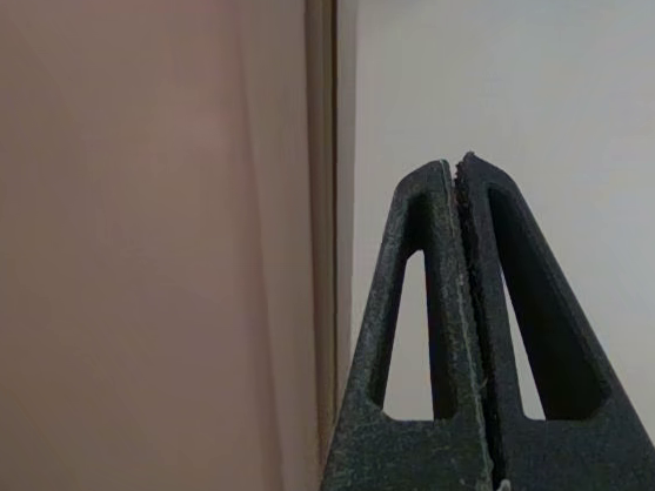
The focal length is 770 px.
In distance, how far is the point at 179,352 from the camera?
0.599 m

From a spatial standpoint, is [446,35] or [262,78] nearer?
[446,35]

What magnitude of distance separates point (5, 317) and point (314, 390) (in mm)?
243

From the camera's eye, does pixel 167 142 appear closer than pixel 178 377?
Yes

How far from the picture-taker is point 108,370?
1.964 feet

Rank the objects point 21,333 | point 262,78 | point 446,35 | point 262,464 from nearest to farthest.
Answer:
point 446,35 < point 262,78 < point 21,333 < point 262,464

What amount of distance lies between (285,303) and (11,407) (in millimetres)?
228

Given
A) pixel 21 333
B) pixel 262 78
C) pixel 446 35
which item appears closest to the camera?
pixel 446 35

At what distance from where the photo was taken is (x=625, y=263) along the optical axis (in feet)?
1.682

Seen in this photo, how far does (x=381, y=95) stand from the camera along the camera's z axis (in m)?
0.385

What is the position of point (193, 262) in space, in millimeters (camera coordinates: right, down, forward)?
(-92, 11, 540)

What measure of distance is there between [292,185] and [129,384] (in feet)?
0.737

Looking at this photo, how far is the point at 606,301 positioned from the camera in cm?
54.3

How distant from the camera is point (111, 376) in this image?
0.605 m

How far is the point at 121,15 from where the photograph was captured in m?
0.415

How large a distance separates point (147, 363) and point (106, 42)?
0.880 ft

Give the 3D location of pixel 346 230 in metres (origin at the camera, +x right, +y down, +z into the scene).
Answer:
(0.012, -0.010, 0.466)

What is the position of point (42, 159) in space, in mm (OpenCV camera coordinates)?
(-169, -52, 467)

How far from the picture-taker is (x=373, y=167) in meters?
0.415

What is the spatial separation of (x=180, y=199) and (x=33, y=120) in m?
0.100

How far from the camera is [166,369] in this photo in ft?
1.997

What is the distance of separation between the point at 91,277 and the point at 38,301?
42mm

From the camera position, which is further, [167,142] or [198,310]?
[198,310]
